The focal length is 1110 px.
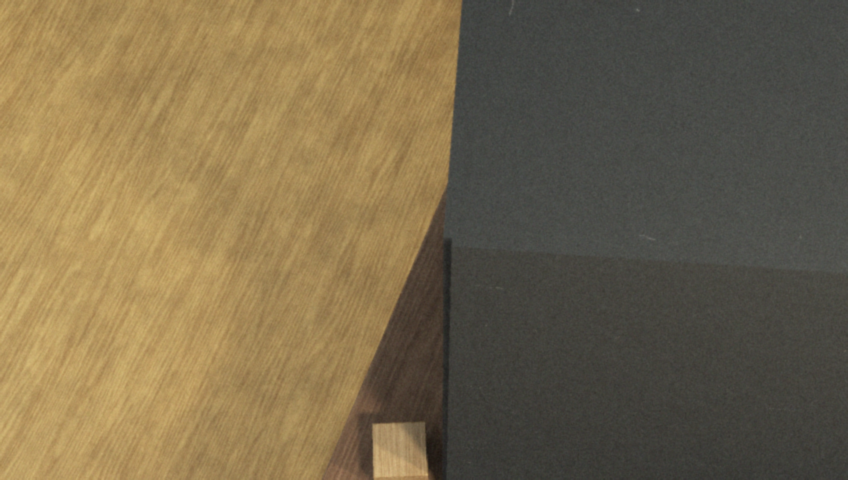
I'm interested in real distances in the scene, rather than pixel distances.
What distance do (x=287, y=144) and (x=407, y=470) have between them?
1020mm

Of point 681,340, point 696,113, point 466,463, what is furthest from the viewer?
point 466,463

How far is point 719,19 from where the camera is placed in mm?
506

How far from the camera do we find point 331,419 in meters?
1.736

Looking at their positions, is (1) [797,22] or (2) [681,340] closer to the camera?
(1) [797,22]

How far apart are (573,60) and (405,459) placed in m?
0.576

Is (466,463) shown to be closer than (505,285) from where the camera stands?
No

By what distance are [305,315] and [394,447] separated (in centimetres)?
81.9

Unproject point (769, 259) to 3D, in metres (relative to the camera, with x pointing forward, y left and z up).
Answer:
(0.461, -0.143, -0.008)

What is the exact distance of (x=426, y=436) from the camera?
100.6 cm

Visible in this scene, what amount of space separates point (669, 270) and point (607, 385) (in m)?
0.190

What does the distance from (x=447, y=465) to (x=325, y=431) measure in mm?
843

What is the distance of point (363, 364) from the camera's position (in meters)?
1.768

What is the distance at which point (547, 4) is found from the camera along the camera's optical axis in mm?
510

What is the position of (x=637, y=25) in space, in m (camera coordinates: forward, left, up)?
(0.505, -0.097, 0.097)

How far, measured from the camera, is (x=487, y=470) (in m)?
0.917

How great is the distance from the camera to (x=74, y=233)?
1861 mm

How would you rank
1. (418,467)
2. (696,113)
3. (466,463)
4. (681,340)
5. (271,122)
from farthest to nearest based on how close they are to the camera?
(271,122), (418,467), (466,463), (681,340), (696,113)

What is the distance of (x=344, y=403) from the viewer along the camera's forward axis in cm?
174.5

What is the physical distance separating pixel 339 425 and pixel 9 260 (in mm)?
621

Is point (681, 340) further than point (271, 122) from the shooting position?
No

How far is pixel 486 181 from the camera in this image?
477mm

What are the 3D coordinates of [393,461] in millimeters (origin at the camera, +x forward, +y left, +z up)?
(997, 27, -198)
